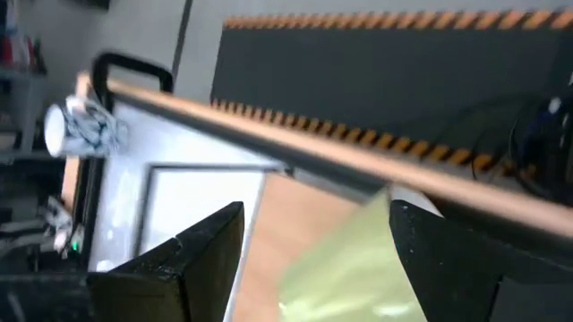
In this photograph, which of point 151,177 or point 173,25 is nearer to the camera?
point 151,177

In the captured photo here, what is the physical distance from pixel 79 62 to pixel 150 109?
275.2 centimetres

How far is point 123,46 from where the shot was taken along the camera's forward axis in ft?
7.076

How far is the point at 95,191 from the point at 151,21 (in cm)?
178.3

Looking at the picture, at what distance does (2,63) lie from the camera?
2556 millimetres

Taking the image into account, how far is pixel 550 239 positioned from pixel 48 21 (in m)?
4.093

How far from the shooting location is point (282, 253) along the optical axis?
30.0 cm

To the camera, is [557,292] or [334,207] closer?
[557,292]

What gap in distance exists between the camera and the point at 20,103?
238.3 centimetres

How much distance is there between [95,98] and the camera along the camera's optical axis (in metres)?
0.545

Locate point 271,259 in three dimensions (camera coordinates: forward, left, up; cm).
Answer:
(30.7, 1.7, -10.3)

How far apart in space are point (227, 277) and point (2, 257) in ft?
2.206

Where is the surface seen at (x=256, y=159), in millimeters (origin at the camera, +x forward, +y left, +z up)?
(379, 41, 4)

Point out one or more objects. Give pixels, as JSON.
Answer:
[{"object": "green mug", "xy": [348, 267]}]

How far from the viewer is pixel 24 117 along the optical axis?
2.357 m

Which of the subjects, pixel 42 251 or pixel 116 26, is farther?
pixel 116 26

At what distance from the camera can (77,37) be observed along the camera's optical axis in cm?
258.3

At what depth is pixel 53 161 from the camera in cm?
237.2
